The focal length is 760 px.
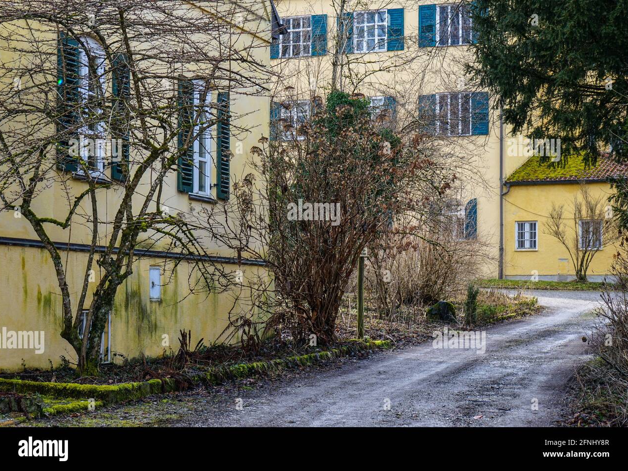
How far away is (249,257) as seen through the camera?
13492 mm

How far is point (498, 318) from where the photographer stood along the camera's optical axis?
1802cm

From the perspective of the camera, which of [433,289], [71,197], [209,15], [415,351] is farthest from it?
[433,289]

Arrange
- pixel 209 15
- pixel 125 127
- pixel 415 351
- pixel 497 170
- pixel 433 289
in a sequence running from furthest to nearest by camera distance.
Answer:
pixel 497 170 > pixel 433 289 > pixel 415 351 > pixel 209 15 > pixel 125 127

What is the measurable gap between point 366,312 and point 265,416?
9124 millimetres

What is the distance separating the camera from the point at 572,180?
96.8 ft

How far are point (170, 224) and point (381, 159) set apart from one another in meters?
4.52

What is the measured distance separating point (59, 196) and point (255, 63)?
9.79 ft

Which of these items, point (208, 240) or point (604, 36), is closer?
point (604, 36)

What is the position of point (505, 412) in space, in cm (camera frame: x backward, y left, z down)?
(-773, -194, 179)

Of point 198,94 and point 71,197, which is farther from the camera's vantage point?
point 198,94

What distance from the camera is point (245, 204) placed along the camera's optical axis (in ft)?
38.5

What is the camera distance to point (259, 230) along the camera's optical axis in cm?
1230

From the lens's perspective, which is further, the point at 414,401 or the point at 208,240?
the point at 208,240

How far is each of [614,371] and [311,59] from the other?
15.0 m

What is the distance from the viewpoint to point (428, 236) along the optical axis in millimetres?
17110

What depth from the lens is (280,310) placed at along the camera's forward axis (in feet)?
40.1

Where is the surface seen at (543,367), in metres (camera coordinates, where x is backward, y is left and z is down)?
(-10.97, -3.30, 1.91)

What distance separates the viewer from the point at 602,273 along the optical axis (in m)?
29.0

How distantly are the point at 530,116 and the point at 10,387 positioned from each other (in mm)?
8229

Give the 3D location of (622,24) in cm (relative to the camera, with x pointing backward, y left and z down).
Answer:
(-963, -390, -267)

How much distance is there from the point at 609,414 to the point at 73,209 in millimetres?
5980

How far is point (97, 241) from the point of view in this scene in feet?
32.9
